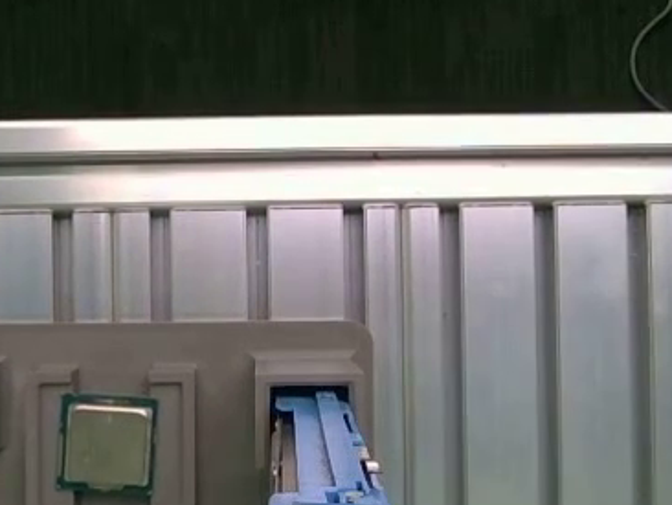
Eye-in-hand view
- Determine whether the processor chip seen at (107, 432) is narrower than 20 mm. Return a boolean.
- False
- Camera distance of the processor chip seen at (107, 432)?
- 27.4 cm
